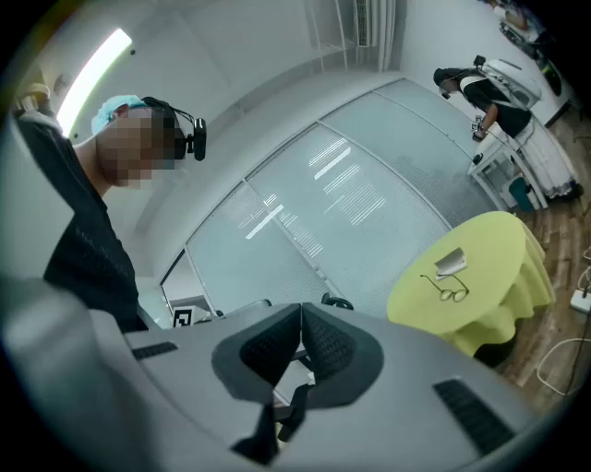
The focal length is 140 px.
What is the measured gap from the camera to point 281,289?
1.070 m

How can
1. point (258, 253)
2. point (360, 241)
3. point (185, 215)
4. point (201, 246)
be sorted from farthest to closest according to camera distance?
1. point (185, 215)
2. point (201, 246)
3. point (258, 253)
4. point (360, 241)

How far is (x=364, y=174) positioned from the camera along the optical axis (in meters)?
1.136

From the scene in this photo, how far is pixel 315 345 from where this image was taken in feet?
0.277

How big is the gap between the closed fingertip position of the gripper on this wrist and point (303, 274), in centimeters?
99.0

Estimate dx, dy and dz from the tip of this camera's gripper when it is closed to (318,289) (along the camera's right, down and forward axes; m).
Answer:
(0.162, 0.372, 0.899)

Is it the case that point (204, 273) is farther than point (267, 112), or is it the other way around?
point (267, 112)

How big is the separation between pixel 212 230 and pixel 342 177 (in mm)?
1405

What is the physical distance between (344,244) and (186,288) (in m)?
1.821

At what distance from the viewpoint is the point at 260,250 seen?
118.5 centimetres

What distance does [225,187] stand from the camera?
1.436 meters

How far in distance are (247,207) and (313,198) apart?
641mm

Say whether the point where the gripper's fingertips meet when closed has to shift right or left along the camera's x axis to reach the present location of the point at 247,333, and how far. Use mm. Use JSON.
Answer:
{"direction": "left", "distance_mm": 18}

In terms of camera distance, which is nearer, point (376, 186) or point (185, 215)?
point (376, 186)

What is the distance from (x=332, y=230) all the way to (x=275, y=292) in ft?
2.255

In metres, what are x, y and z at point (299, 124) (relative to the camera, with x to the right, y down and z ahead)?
(0.024, -1.287, 1.397)

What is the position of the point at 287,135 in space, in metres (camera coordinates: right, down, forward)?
(-0.114, -1.120, 1.398)

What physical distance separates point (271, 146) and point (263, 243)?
43.55 inches

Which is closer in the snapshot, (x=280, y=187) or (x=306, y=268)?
(x=306, y=268)

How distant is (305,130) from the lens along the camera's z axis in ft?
4.476

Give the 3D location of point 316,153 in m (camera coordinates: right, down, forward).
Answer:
(0.189, -0.815, 1.289)

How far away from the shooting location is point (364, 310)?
2.976ft

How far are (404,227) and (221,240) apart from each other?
1690 millimetres

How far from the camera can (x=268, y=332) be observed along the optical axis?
67 millimetres

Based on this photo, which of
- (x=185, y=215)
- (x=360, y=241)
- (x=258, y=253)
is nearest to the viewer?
(x=360, y=241)

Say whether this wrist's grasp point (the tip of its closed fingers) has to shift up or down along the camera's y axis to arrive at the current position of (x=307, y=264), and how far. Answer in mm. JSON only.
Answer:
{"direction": "down", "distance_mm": 184}

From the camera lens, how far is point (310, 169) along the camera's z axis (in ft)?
4.134
